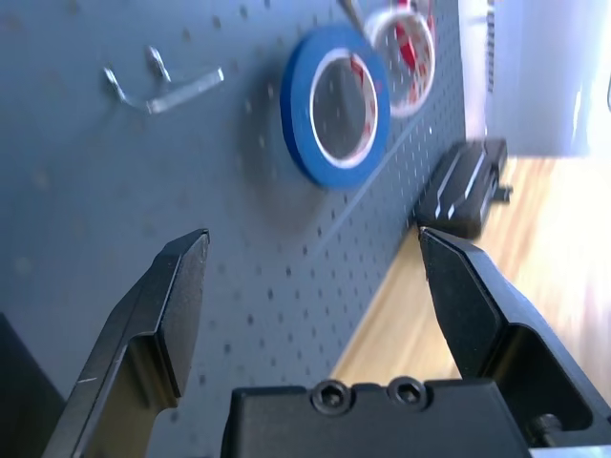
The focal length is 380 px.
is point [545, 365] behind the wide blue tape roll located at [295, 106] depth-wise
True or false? False
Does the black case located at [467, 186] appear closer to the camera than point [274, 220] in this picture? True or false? False
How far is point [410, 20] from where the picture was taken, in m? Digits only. 0.363
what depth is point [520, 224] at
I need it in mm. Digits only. 468
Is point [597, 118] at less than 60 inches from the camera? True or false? True
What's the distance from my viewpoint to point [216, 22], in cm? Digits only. 20.7
